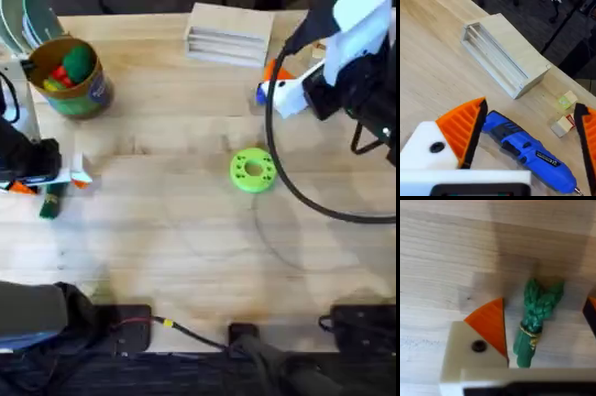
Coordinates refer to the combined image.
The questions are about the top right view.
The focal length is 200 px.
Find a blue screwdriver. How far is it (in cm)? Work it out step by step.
Location: (527, 155)
Endpoints: (525, 167), (543, 144)
Size in the image = sqrt((543 - 525)^2 + (167 - 144)^2) = 29 px
Physical size ≈ 4.9 cm
Depth = focal length * physical size / size in the image = 200 * 4.9 / 29 = 33.8 cm
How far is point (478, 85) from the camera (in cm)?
41.3
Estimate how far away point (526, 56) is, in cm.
44.6
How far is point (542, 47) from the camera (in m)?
2.094
